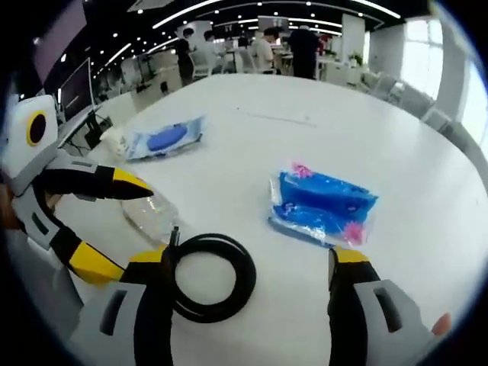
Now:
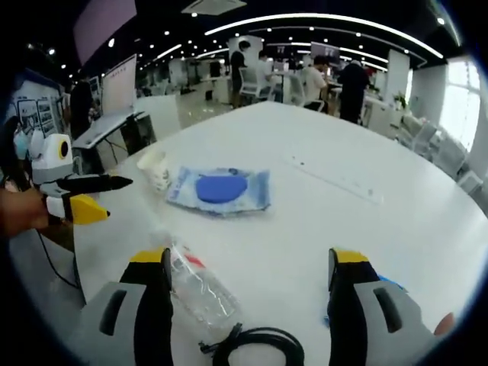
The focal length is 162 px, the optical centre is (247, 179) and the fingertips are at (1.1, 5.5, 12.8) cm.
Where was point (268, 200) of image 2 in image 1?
[200, 131]
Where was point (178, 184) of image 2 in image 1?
[133, 146]
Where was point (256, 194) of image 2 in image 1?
[193, 132]
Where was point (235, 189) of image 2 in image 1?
[177, 134]
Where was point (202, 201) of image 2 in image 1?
[152, 151]
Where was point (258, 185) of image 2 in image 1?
[194, 126]
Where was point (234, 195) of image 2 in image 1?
[176, 139]
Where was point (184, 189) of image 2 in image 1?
[138, 148]
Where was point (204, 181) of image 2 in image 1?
[153, 137]
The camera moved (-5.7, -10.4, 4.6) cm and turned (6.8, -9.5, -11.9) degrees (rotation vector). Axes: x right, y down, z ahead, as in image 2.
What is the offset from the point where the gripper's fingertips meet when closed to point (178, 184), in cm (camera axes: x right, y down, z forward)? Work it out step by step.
In image 1: (133, 146)
Lens distortion: too large to triangulate
Depth ≈ 33.2 cm
Right of the camera ≈ -15.3 cm
Down from the camera ≈ 1.2 cm
From the fingertips = (right, down, depth) − fingertips = (-15.3, 1.2, 33.2) − (1.1, 5.5, 12.8) = (-16.4, -4.3, 20.4) cm
If I closed now, would that point be between the fingertips? no
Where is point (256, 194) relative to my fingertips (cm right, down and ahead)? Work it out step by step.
In image 1: (193, 132)
Lens distortion: too large to triangulate
Depth ≈ 29.9 cm
Right of the camera = (x − centre x) × depth ÷ focal length = (256 − 247) × 29.9 ÷ 162 = 1.7 cm
Down from the camera = (y − centre y) × depth ÷ focal length = (194 − 179) × 29.9 ÷ 162 = 2.8 cm
From the fingertips = (right, down, depth) − fingertips = (1.7, 2.8, 29.9) − (1.1, 5.5, 12.8) = (0.6, -2.7, 17.1) cm
If I closed now, would that point be between the fingertips? no
